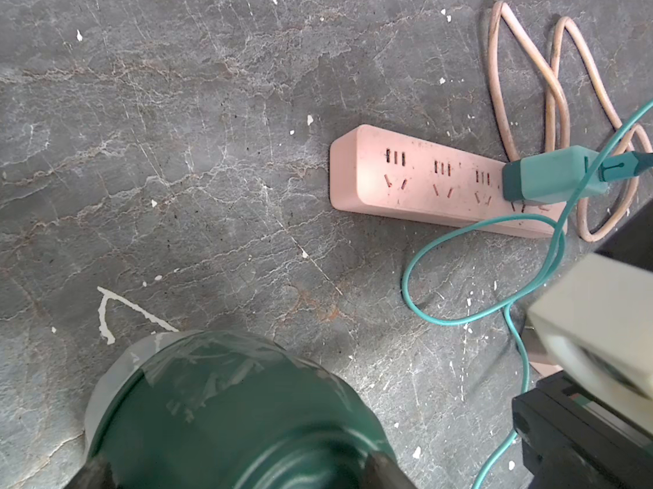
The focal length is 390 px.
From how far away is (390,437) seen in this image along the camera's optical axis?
265 mm

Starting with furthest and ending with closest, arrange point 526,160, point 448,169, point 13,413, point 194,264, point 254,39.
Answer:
point 526,160
point 448,169
point 254,39
point 194,264
point 13,413

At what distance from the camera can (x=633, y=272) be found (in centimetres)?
9.9

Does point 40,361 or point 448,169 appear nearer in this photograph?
point 40,361

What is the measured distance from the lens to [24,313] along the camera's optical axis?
0.452 ft

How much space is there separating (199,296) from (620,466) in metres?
0.159

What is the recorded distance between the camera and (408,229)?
29.4 centimetres

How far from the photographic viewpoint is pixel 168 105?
0.617 ft

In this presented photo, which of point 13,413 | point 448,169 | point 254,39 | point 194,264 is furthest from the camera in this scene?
point 448,169

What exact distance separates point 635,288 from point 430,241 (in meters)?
0.212

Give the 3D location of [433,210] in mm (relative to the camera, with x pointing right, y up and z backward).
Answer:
(62, 19, -267)

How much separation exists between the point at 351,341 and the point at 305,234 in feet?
0.230

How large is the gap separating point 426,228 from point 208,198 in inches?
6.67

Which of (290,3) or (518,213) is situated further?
(518,213)

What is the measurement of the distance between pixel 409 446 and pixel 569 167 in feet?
0.639

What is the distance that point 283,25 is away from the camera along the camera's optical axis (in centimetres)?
24.0

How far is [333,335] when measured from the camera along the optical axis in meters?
0.243

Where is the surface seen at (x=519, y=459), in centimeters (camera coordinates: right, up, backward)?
(14.9, -16.5, -35.5)

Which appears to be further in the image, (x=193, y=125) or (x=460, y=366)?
(x=460, y=366)

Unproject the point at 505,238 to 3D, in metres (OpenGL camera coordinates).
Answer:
(0.141, 0.003, -0.368)

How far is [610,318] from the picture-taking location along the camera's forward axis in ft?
0.316

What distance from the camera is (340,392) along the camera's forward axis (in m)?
0.102
